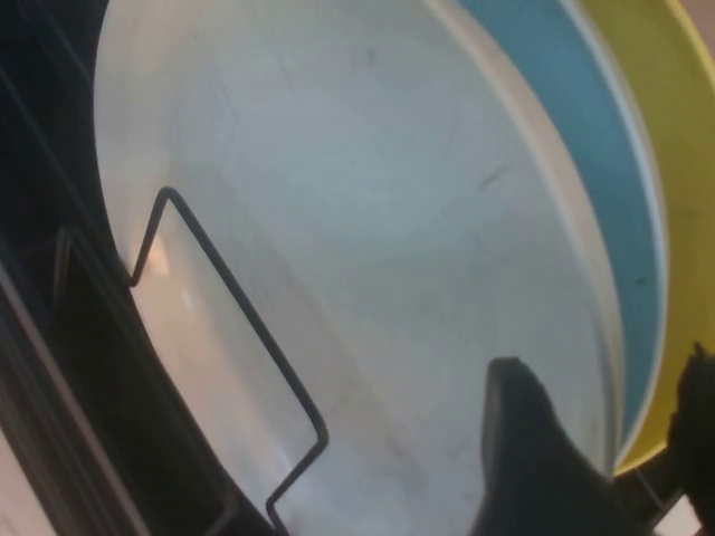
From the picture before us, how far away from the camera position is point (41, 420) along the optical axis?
24.2 centimetres

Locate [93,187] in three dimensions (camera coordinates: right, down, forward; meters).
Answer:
(-0.105, -0.037, 0.280)

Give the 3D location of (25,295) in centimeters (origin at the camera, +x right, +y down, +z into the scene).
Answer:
(-12.0, 0.7, 25.2)

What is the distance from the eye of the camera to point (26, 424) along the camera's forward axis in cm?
24.3

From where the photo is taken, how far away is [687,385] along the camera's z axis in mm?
109

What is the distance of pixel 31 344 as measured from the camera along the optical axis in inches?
9.72

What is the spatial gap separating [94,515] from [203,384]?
0.057 meters

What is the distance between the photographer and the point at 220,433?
24.3cm

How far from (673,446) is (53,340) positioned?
212 millimetres

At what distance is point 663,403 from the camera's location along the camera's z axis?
131 millimetres

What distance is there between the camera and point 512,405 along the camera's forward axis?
0.312ft

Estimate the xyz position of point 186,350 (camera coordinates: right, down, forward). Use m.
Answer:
(-0.060, 0.028, 0.250)

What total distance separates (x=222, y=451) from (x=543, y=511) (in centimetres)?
18.9

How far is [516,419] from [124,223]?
184mm

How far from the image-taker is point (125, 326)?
261mm

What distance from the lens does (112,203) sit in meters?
0.235
